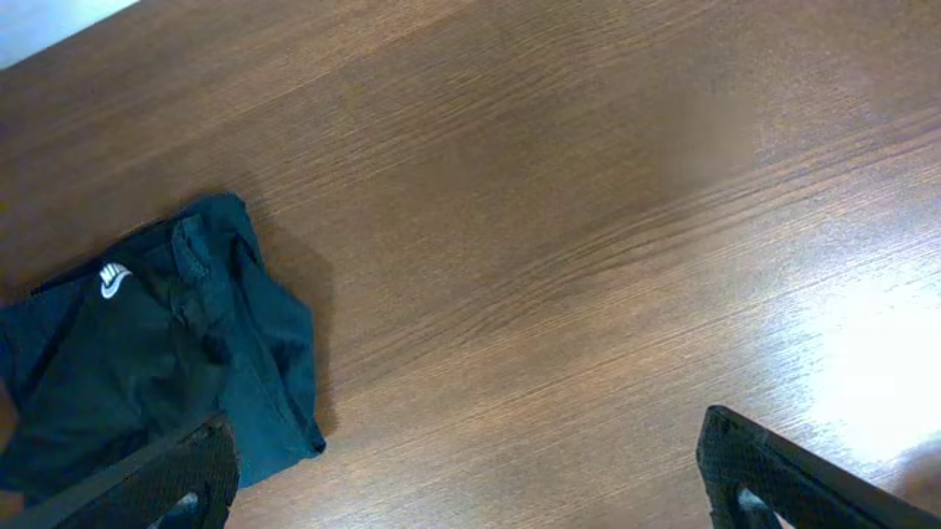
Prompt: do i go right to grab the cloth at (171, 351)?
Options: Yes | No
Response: No

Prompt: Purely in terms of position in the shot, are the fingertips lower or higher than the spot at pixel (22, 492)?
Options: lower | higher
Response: higher

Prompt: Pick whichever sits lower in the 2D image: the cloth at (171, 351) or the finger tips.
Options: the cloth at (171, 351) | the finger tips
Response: the finger tips

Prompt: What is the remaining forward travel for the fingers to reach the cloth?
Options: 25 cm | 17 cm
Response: 25 cm

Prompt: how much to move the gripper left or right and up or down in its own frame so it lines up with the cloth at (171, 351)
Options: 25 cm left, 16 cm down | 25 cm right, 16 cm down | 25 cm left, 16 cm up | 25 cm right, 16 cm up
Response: 25 cm left, 16 cm down

